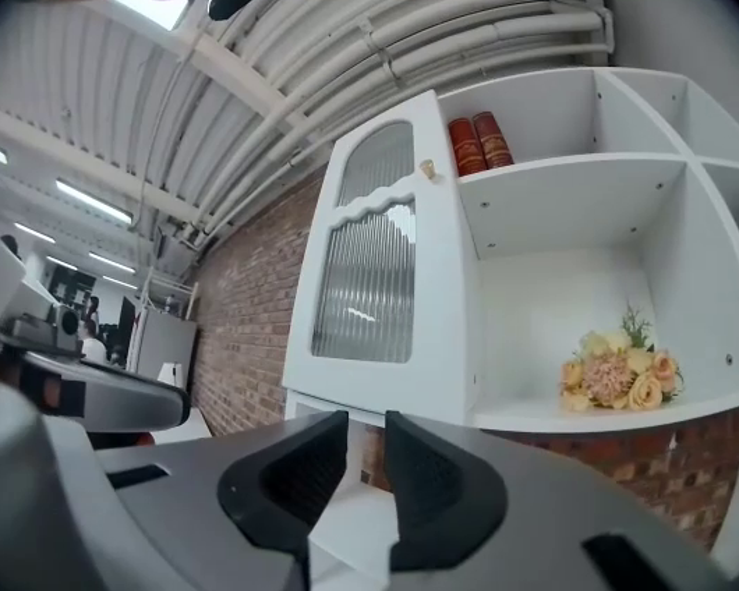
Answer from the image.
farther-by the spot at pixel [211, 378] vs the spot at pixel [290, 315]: 39.9 centimeters
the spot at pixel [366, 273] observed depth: 31.6 centimeters
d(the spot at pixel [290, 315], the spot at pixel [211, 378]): 109.4 centimeters
